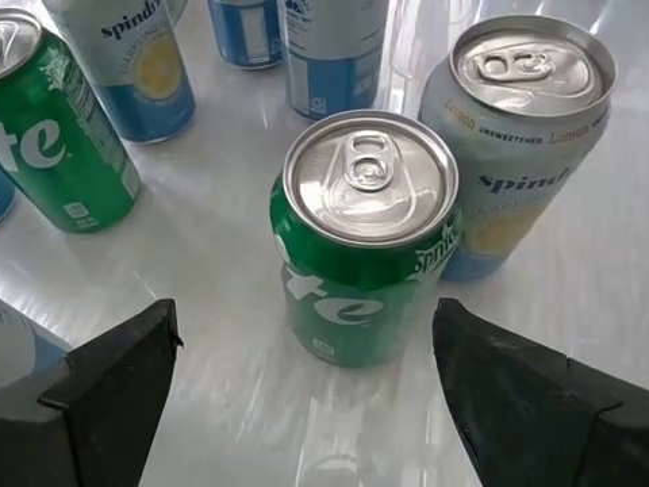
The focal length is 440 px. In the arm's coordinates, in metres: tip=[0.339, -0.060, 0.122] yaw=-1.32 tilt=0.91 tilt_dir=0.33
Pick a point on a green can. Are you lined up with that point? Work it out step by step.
Green can: at (368, 232)
Where the gripper would land, going straight down: (317, 425)
Error right in the picture ≈ 0.020 m
Error up in the picture ≈ 0.032 m
Picture right, in the arm's axes = (cos(yaw), sin(yaw)) = (cos(-1.32), sin(-1.32)) = (0.248, -0.969)
Picture up, in the arm's axes = (-sin(yaw), cos(yaw)) = (0.969, 0.248)
Move = error right × picture right + error up × picture up = 0.020 × (0.248, -0.969) + 0.032 × (0.969, 0.248) = (0.036, -0.011) m
New position = tip + move = (0.339, -0.060) + (0.036, -0.011) = (0.375, -0.071) m
Length of the move = √(0.036² + (-0.011)²) = 0.038 m
Lined up (within 0.02 m)? 0.038 ≥ 0.02, so no
